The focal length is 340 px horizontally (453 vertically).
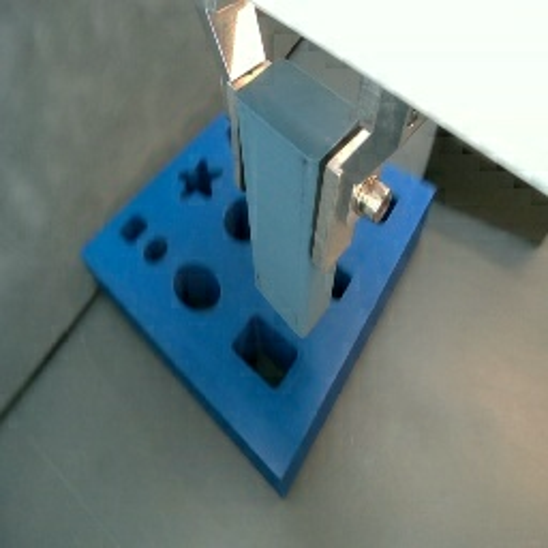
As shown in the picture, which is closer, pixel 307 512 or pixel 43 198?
pixel 307 512

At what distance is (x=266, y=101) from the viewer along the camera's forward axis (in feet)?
0.419

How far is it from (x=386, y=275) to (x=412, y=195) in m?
0.074

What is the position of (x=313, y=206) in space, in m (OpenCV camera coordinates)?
(0.017, -0.020, 0.126)

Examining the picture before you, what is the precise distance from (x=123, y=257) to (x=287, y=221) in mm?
198

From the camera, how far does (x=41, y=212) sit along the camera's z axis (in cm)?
30.8

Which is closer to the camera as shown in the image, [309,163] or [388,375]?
[309,163]

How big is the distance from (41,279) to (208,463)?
199mm

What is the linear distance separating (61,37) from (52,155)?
0.295 feet

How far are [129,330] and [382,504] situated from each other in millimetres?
240

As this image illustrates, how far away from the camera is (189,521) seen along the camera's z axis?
23.9 centimetres

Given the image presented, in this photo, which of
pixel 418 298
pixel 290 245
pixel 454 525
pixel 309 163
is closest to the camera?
pixel 309 163

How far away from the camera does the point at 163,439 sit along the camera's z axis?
10.49 inches

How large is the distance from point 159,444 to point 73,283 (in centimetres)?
14.9

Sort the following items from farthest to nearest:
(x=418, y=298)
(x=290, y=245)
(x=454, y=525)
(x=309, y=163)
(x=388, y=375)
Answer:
(x=418, y=298) > (x=388, y=375) > (x=454, y=525) > (x=290, y=245) > (x=309, y=163)

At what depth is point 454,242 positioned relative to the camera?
33.3cm

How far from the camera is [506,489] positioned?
233mm

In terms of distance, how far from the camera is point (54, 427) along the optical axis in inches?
10.93

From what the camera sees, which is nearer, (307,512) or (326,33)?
(326,33)

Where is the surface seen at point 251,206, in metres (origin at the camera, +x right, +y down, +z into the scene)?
(-0.008, -0.026, 0.164)

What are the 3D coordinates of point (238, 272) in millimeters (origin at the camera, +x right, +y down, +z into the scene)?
(-23, -2, 274)

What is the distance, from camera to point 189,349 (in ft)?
0.804

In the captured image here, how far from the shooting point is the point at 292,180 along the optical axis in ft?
0.418
